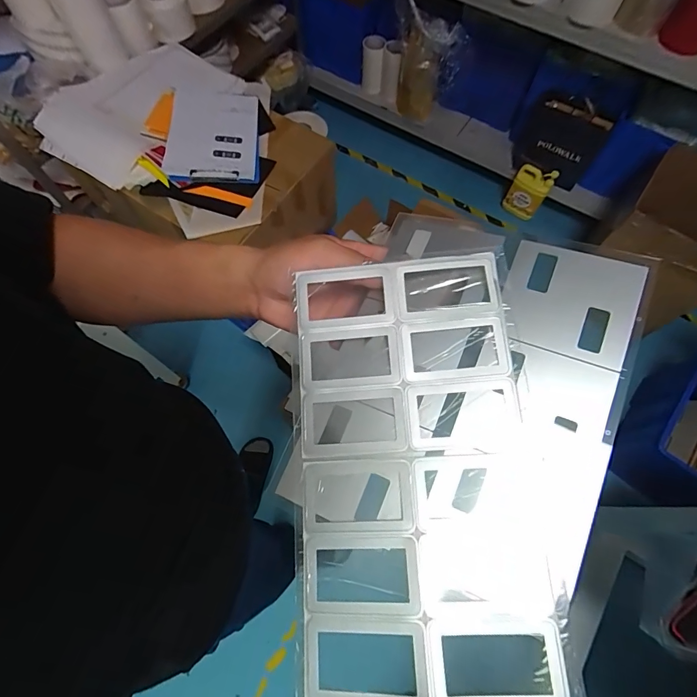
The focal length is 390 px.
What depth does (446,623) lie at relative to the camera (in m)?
0.20

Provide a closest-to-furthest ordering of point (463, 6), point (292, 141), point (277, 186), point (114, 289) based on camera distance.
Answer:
point (114, 289) < point (277, 186) < point (292, 141) < point (463, 6)

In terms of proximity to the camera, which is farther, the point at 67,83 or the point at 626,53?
the point at 626,53

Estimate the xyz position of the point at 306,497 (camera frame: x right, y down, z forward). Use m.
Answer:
(-0.025, 0.089, 0.231)

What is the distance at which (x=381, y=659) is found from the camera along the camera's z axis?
205 millimetres

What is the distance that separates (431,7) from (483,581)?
70.34 inches

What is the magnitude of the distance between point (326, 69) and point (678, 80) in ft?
4.55

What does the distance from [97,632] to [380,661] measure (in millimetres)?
245

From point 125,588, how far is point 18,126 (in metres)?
1.17

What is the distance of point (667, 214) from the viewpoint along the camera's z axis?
1227 mm

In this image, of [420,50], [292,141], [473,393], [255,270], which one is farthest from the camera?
[420,50]

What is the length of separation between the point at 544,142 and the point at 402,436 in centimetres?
172.1

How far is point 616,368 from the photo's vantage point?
0.721 feet

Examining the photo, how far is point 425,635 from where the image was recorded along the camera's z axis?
19.7 cm

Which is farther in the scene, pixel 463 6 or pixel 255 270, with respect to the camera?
pixel 463 6

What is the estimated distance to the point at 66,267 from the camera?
33.4 cm

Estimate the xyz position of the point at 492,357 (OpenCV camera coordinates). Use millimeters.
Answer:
(87, 5, 234)

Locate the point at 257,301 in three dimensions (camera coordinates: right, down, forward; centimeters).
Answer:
(-6.9, -3.6, 29.6)

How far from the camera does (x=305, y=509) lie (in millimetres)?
229

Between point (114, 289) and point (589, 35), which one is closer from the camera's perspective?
point (114, 289)

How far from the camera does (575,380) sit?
0.22 m

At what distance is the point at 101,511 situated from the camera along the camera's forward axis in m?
0.35

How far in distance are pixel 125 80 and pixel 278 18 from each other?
888 mm
